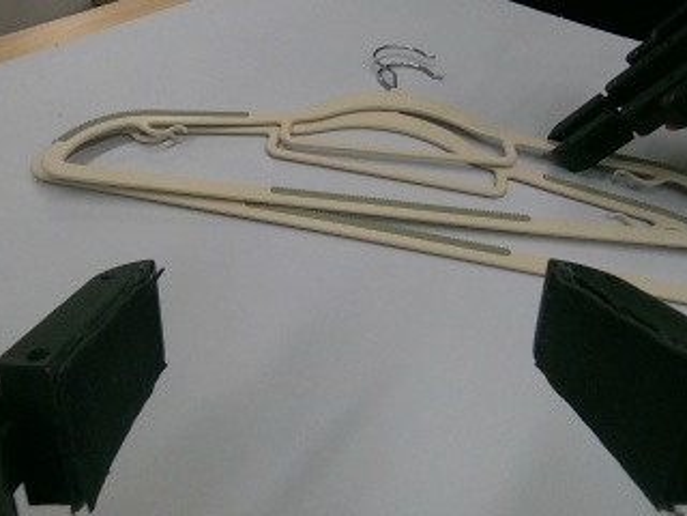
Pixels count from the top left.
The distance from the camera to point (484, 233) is 27 centimetres.
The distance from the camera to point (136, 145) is 29 centimetres.
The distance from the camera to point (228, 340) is 21 centimetres.
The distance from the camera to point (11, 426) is 6 centimetres.
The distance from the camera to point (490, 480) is 18 centimetres.
